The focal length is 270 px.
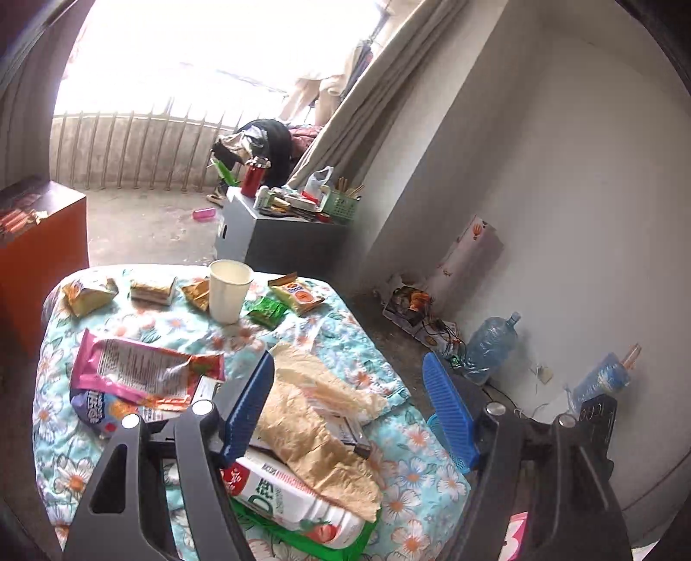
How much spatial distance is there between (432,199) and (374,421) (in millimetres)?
1297

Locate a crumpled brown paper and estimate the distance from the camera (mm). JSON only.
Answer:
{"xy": [320, 427], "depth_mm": 251}

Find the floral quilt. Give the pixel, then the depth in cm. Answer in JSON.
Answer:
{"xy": [415, 471], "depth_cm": 32.5}

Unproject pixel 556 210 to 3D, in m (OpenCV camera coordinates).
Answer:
(1.218, -0.463, 1.129)

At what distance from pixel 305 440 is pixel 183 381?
0.171 metres

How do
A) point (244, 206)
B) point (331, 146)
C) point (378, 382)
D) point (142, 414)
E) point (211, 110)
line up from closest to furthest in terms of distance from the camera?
point (142, 414)
point (378, 382)
point (244, 206)
point (331, 146)
point (211, 110)

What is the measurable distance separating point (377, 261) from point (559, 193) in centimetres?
118.5

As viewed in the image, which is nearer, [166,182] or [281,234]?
[281,234]

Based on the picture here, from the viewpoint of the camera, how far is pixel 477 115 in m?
1.099

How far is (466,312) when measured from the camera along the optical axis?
1634mm

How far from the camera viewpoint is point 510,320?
1.362 metres

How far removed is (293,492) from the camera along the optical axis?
183mm

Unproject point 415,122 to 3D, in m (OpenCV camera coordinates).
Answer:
(0.350, -0.844, 1.108)

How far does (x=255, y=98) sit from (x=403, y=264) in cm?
176.9

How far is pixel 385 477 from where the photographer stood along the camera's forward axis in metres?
0.305

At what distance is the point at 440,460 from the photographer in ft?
1.166

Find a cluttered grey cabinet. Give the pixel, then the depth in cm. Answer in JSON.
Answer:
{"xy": [277, 233], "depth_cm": 109.8}

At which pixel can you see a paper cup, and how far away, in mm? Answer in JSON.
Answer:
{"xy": [229, 291], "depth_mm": 366}

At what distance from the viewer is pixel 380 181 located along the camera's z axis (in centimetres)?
126.7

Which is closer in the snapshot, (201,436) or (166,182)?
(201,436)

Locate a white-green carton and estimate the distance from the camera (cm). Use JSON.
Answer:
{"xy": [285, 496], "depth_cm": 17.8}

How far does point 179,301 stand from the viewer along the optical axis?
374mm
